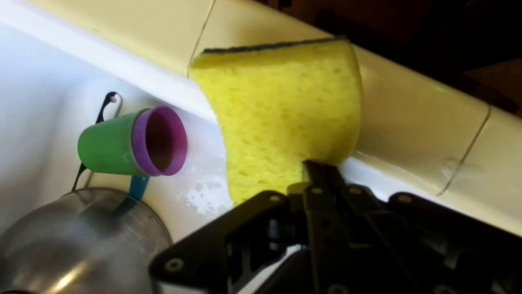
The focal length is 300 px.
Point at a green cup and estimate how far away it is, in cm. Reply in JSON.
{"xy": [108, 143], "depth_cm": 31.0}
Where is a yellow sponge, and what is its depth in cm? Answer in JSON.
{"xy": [277, 114], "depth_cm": 14.3}
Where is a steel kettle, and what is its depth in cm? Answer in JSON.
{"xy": [85, 245], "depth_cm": 30.4}
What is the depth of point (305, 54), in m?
0.128
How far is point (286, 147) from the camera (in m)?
0.154
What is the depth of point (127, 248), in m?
0.324
